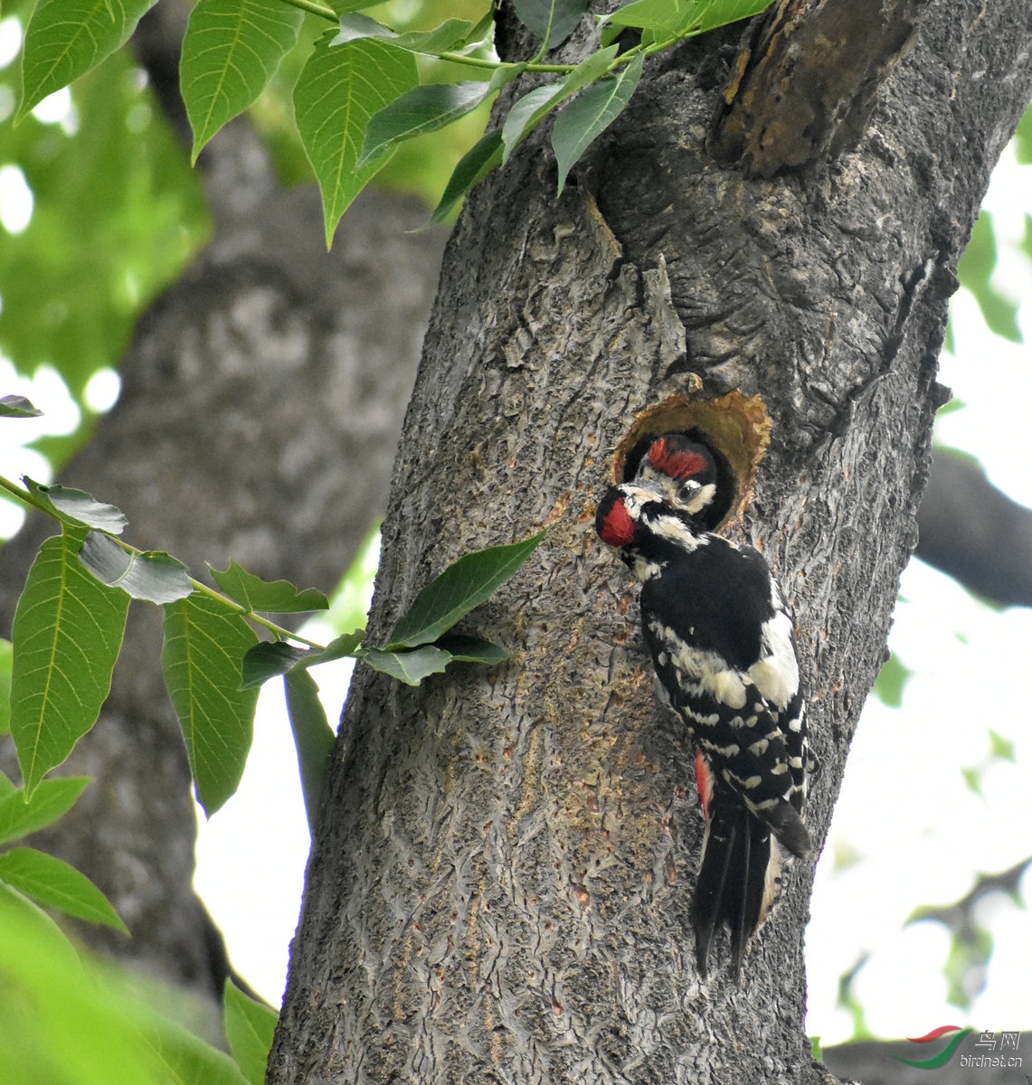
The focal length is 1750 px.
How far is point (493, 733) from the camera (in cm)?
77.8
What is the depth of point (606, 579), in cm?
81.6
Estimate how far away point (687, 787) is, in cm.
77.7
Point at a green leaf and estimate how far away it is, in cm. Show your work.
Location: (61, 656)
Edges: (31, 791), (78, 537)
Apparent span = √((78 - 31)² + (791 - 537)²) = 258 px
Physical span ≈ 10.5 cm
Depth = focal length · physical span / apparent span = 1750 · 10.5 / 258 = 71.2 cm
